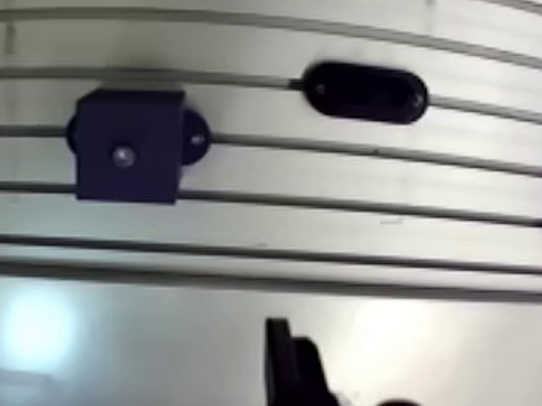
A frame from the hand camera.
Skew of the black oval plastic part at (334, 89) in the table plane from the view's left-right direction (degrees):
3
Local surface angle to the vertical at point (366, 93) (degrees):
70
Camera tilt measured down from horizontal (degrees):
73
